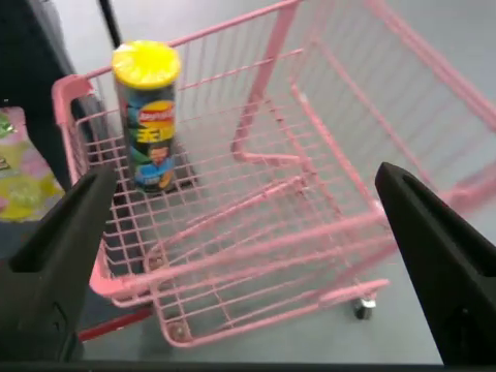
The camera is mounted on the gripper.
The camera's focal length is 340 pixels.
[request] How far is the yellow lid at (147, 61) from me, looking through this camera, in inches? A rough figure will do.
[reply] I'd estimate 14 in.
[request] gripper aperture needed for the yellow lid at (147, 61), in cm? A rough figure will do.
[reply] About 7 cm across.
